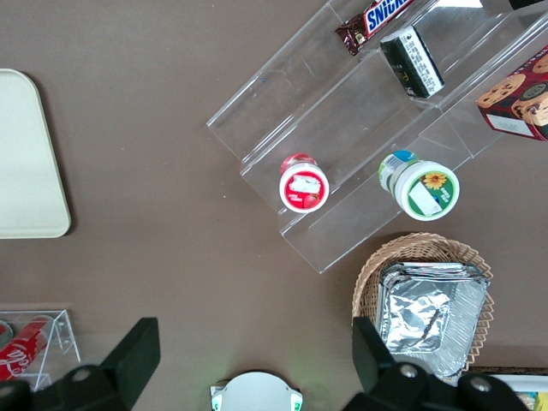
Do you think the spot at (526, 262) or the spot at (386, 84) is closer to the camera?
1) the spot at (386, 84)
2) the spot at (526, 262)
1)
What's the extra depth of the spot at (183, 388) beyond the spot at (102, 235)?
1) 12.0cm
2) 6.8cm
1)
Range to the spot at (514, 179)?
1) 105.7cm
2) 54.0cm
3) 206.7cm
2)
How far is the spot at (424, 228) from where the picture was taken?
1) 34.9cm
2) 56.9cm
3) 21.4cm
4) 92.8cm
2)
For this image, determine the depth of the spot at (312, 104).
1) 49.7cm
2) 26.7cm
1)
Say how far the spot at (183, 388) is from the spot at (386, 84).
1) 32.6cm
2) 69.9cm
2)
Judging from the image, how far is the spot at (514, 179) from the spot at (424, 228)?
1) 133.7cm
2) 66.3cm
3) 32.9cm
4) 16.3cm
4)
